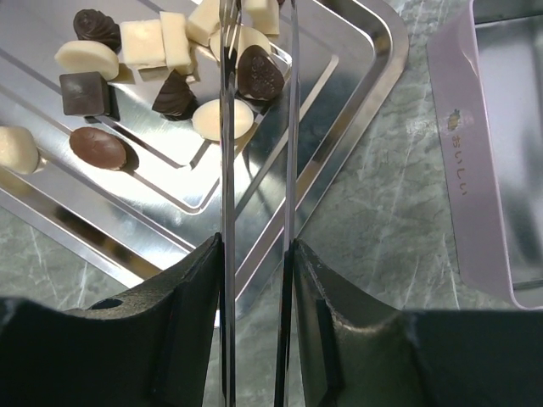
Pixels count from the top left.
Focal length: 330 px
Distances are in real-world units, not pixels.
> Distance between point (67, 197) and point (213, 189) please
about 104 millimeters
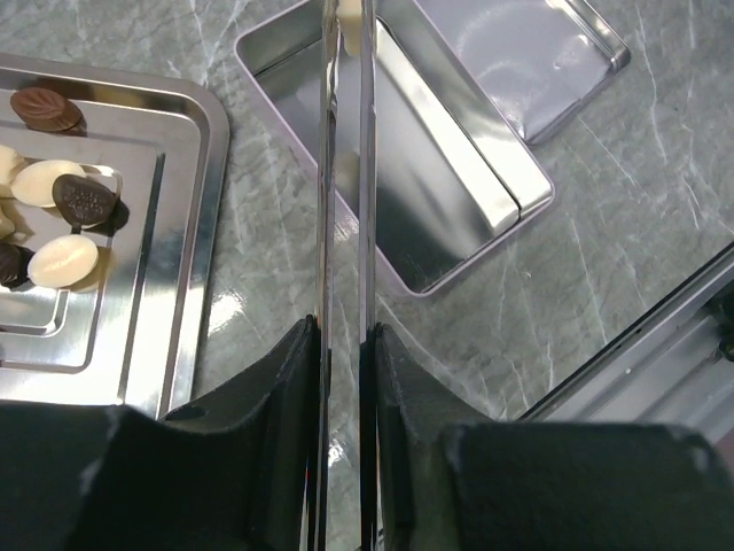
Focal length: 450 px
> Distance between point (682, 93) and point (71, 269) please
about 458 millimeters
